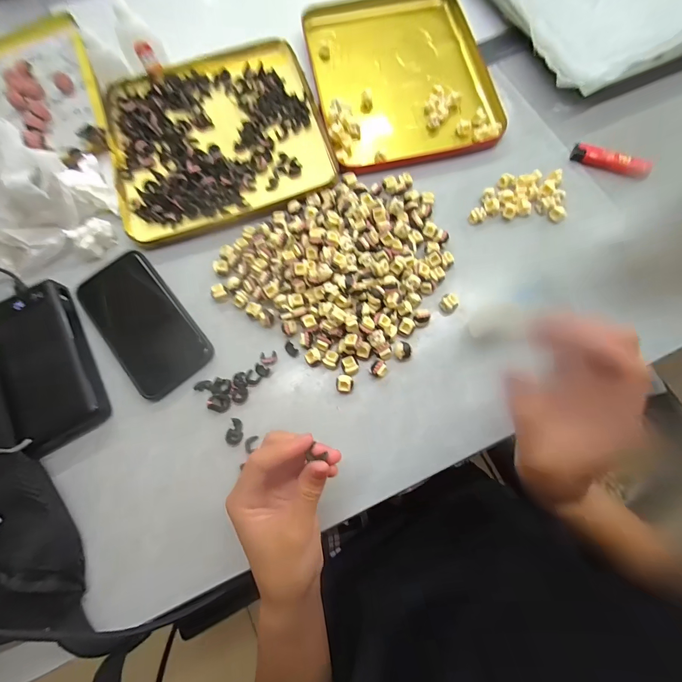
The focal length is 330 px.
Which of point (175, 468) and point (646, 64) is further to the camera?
point (646, 64)

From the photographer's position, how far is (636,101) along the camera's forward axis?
434 mm

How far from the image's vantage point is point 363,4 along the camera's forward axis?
434mm

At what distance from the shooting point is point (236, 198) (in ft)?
1.208

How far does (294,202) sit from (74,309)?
0.255 meters

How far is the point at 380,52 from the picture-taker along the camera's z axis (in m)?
0.429

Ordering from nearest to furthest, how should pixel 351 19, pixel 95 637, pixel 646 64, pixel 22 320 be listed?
pixel 95 637 → pixel 22 320 → pixel 646 64 → pixel 351 19

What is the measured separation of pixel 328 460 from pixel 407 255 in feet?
0.701

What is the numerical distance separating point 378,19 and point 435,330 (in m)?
0.422

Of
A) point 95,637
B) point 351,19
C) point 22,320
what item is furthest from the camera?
point 351,19

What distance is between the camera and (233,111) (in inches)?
16.11

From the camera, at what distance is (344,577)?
0.352 m

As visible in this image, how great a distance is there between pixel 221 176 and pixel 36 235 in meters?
0.211

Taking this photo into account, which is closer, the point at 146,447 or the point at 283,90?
the point at 146,447

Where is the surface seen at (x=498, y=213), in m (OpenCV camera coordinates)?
(0.170, -0.137, 0.358)

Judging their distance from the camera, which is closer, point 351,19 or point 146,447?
point 146,447

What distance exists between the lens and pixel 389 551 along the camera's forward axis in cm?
36.3

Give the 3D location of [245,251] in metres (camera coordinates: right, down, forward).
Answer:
(-0.100, -0.094, 0.348)

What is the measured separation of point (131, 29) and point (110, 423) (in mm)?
445

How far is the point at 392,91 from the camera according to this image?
0.418 m

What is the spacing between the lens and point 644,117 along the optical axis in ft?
1.580

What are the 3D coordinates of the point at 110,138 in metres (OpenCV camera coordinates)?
(-0.274, -0.240, 0.394)

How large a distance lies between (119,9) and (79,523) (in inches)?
21.07
